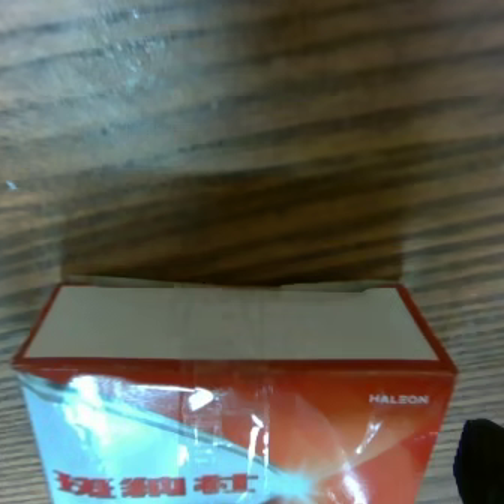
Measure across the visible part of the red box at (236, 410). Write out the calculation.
Physical span ≈ 6.7 cm
Opposite edges: (29, 410), (444, 410)
Span in pixels = 444 − 29 = 415 px
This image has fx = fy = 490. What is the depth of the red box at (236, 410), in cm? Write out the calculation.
Distance = focal length × physical span ÷ span in pixels = 490 × 6.7 ÷ 415 = 7.9 cm
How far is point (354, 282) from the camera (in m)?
0.10
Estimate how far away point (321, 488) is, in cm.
8.6
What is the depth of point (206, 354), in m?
0.08
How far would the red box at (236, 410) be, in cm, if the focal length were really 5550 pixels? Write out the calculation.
Distance = focal length × physical span ÷ span in pixels = 5550 × 6.7 ÷ 415 = 89.6 cm
